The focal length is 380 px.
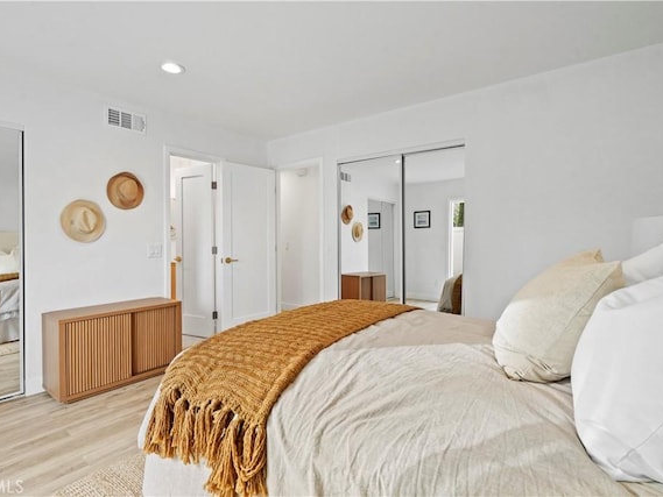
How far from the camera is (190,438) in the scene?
4.10ft

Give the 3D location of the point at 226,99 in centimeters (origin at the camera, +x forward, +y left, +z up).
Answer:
(346, 95, 135)

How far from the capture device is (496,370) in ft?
4.03

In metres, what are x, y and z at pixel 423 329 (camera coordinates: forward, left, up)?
(1.78, -0.43, -0.38)

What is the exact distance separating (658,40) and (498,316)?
2.20 metres

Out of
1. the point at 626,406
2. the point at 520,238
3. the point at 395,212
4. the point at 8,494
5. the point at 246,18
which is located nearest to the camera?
the point at 626,406

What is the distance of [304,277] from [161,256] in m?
2.57

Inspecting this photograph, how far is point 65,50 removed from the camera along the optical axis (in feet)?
8.42

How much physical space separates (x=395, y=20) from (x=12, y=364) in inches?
143

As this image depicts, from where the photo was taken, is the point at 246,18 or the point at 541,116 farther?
the point at 541,116

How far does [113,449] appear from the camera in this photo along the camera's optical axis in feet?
6.98

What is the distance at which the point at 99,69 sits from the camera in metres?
2.84

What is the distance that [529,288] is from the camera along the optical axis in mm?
1375

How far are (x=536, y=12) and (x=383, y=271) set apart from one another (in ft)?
8.34

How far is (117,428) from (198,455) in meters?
1.54

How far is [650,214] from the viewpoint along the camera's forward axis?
2.60 metres

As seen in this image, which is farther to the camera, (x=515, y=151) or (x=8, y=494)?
(x=515, y=151)

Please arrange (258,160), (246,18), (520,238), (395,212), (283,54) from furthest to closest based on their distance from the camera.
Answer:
1. (258,160)
2. (395,212)
3. (520,238)
4. (283,54)
5. (246,18)

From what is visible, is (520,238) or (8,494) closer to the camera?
(8,494)

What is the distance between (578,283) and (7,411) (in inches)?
138

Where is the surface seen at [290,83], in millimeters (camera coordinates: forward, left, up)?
(3110, 333, 1351)

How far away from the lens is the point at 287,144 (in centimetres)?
472

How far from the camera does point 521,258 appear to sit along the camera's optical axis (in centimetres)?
309
